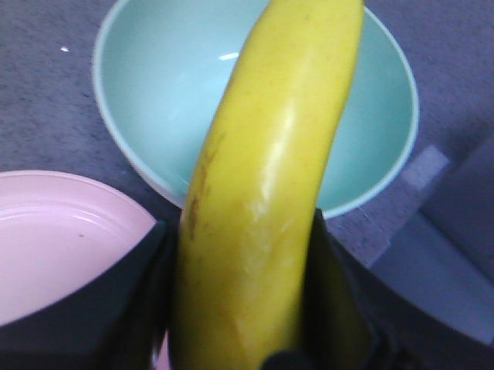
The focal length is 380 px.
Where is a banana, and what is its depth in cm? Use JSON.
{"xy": [245, 220], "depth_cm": 9.6}
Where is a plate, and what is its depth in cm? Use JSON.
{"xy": [67, 225], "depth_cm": 24.4}
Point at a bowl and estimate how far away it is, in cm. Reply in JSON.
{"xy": [167, 53], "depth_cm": 27.7}
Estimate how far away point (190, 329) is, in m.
0.099
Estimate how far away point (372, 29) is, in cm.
26.5
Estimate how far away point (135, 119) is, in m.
0.242
